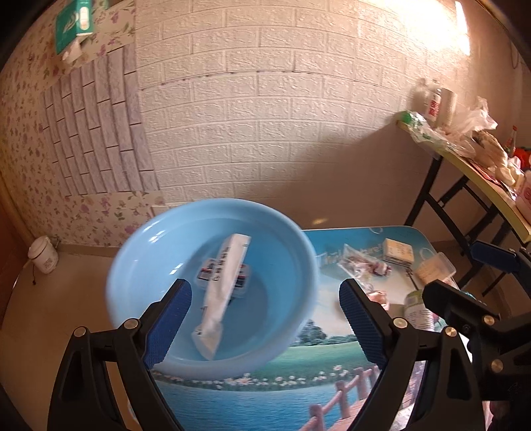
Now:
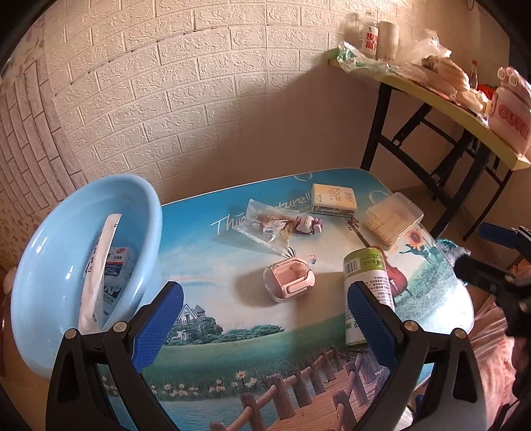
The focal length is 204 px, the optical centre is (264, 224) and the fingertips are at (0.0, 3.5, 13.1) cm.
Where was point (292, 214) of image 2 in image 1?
[372, 259]
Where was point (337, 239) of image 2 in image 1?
[399, 282]
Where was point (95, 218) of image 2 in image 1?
[210, 231]
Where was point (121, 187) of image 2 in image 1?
[254, 215]
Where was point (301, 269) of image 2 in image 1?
[381, 299]
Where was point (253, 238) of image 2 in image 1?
[348, 274]
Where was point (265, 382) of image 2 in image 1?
[352, 373]
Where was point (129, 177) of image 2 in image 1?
[265, 208]
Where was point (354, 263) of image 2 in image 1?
[412, 299]
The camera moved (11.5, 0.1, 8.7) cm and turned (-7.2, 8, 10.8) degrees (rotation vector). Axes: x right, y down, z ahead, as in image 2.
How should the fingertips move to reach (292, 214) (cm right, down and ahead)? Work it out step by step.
Match in image 1: (372, 259)
Lens distortion: too large to triangulate
Depth ≈ 27.4 cm
Right of the camera ≈ 3.8 cm
Down from the camera ≈ -1.5 cm
From the fingertips = (right, down, depth) − fingertips = (3.8, -1.5, 27.4) − (0.0, 3.5, 13.1) = (3.8, -5.0, 14.3) cm
Between the fingers? no
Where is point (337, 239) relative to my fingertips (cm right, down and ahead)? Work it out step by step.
Match in image 1: (399, 282)
Lens distortion: too large to triangulate
Depth ≈ 25.1 cm
Right of the camera ≈ 9.4 cm
Down from the camera ≈ 1.9 cm
From the fingertips = (right, down, depth) − fingertips = (9.4, 1.9, 25.1) − (0.0, 3.5, 13.1) = (9.4, -1.6, 12.0) cm
Between the fingers? no
